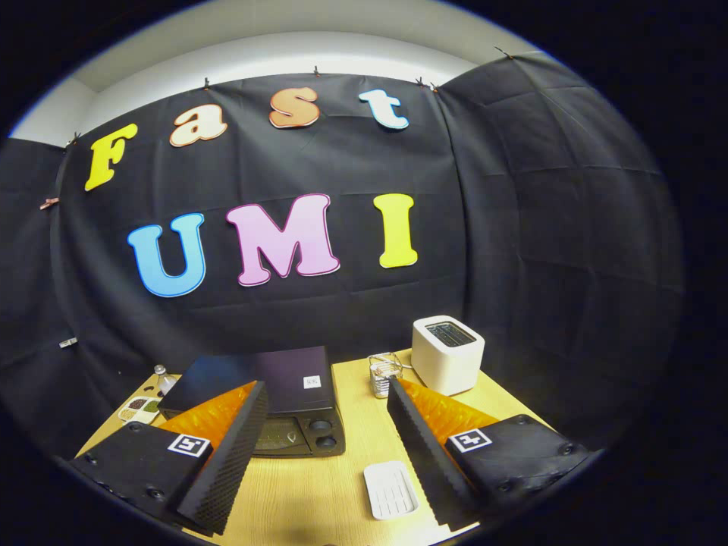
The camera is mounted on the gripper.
camera to point x=249, y=444 distance pls

About 8.0 centimetres.

Determine whether point x=249, y=315 is positioned at a distance of less than 160 centimetres from the camera. Write 1 for yes and 0 for no.

1

Locate the black toaster oven with one point. Don't guess: give "unknown" if it isn't shown.

x=278, y=394

Give me the depth of the small bottle. Don't guess: give "unknown" if it isn't shown.

About 40.0 centimetres.

Point to the white pop-up toaster, then give the depth in centimeters. Don't guess: give "unknown" if it isn't shown.

x=447, y=353, 47.6 centimetres

